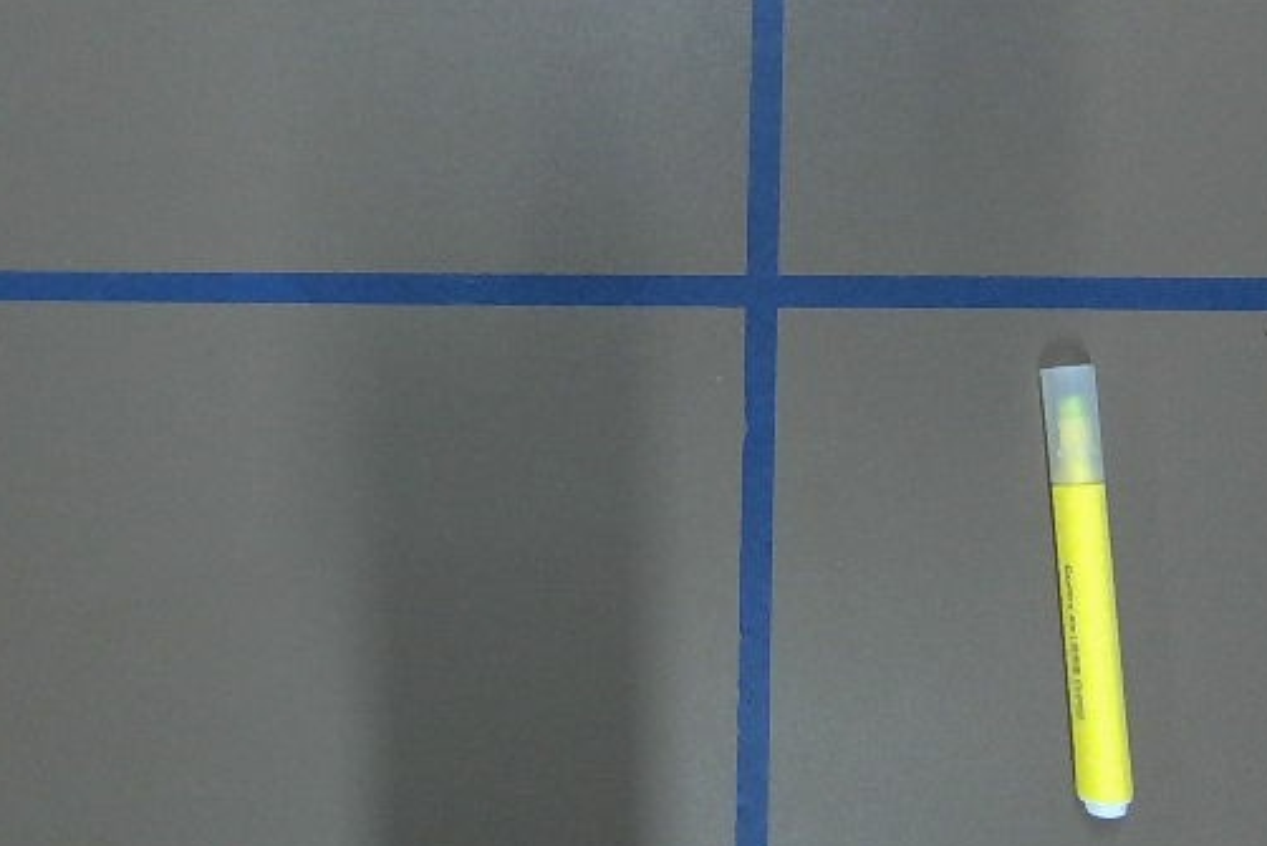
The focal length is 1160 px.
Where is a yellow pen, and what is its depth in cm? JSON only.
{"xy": [1084, 597], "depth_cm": 34.6}
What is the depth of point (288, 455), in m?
0.381
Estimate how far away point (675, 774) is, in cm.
36.7
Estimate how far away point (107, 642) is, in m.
0.385
